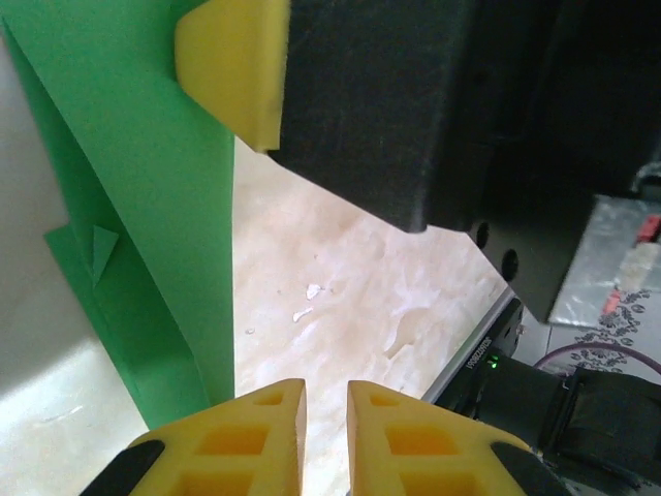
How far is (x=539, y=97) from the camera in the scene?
0.079 metres

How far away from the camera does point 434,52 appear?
0.069m

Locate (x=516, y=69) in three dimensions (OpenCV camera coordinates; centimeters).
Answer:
(3.8, -3.5, 7.8)

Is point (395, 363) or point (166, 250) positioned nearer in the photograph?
point (166, 250)

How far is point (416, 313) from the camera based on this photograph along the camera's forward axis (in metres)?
0.242

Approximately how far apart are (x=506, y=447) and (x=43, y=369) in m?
0.098

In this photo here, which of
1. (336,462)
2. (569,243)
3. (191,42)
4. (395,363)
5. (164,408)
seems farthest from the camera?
(395,363)

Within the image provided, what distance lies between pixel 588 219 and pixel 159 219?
90 millimetres

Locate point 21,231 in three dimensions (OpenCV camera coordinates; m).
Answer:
(-0.063, -0.004, 0.083)

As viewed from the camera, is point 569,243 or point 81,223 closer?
point 569,243

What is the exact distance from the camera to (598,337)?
0.590 meters

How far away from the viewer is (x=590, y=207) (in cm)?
6.0

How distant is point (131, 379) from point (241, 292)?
41mm

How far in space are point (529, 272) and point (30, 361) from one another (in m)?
0.108

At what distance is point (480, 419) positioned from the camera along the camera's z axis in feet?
1.097

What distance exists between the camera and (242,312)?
136mm

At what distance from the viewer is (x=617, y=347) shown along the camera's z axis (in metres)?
0.570
